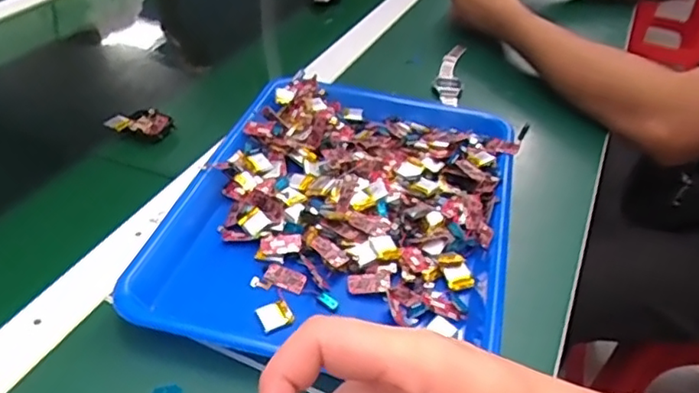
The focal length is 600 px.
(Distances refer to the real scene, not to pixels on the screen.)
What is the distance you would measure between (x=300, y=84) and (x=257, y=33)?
84.0 cm

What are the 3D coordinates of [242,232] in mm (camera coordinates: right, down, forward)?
(-82, 27, 457)

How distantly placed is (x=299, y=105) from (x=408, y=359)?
0.40 metres

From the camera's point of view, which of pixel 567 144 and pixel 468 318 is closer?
pixel 468 318

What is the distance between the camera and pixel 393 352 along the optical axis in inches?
8.61

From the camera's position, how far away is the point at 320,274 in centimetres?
43.5

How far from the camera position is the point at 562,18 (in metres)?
0.98

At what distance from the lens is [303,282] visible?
42.6cm

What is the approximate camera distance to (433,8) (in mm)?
794

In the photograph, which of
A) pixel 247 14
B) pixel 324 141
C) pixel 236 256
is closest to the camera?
pixel 236 256

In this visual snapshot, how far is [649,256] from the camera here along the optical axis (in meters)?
0.78

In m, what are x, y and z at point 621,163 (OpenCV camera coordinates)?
(0.371, -0.045, 0.819)

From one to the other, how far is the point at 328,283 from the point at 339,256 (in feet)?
0.07

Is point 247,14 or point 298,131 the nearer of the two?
point 298,131

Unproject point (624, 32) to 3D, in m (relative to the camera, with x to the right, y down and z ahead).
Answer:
(0.460, -0.275, 1.005)

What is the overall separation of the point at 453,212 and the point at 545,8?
1.980ft

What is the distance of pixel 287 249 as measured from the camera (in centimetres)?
44.3

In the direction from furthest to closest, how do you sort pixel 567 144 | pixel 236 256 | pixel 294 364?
1. pixel 567 144
2. pixel 236 256
3. pixel 294 364

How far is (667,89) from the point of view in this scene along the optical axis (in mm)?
560

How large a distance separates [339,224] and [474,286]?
110mm

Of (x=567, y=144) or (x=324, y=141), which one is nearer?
(x=324, y=141)

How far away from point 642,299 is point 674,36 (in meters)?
1.81

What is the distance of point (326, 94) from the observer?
600mm
